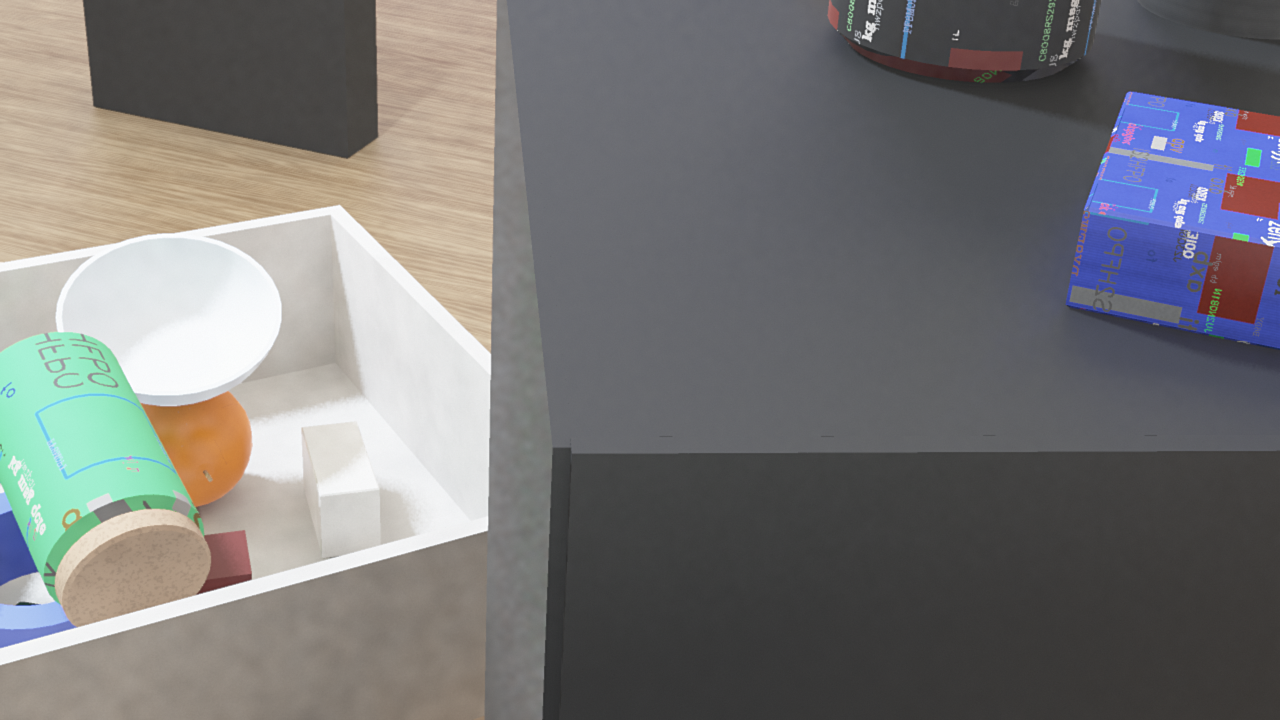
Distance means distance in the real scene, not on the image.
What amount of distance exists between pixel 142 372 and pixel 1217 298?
78.9 cm

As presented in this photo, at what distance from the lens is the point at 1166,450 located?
0.339m

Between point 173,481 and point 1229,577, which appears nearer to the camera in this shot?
point 1229,577

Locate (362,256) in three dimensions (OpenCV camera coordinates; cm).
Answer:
(-18.5, -6.9, 115.4)

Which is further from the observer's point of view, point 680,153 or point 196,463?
point 196,463

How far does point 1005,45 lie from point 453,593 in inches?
18.37

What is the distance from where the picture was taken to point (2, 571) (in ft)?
3.059

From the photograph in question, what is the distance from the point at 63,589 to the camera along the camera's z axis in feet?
2.655

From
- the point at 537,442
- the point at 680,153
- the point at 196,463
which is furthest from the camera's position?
the point at 196,463

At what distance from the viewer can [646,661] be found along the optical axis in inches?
13.84

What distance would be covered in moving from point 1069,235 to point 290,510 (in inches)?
29.10

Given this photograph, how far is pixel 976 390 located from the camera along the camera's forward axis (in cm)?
35.7

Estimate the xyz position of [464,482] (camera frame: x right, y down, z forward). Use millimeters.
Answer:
(-109, 76, 1078)

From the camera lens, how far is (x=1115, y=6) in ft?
1.979

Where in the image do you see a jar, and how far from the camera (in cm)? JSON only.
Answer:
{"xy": [93, 482], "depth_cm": 82.4}

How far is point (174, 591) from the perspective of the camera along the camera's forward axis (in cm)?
84.7

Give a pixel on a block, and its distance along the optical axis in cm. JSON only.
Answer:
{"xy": [340, 488], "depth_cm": 102.3}

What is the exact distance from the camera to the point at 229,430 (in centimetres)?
104.7

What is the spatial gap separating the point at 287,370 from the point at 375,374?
0.284 feet
